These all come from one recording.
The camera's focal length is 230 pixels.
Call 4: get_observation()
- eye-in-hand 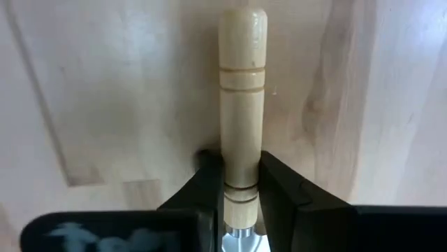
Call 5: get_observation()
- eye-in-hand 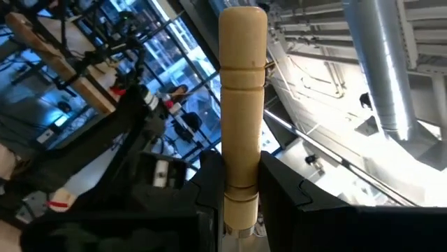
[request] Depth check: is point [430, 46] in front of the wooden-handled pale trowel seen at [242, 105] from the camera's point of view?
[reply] no
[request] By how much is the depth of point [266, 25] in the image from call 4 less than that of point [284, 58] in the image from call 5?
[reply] 4433mm
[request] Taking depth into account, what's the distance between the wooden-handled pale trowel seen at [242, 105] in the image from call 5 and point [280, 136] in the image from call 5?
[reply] 5421mm
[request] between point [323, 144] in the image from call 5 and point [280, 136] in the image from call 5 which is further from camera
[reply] point [280, 136] in the image from call 5
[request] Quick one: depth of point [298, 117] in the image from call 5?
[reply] 5044mm
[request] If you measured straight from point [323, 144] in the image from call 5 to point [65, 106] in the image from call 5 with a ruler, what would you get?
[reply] 4164mm
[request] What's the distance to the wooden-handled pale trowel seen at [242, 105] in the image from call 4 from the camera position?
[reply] 85mm
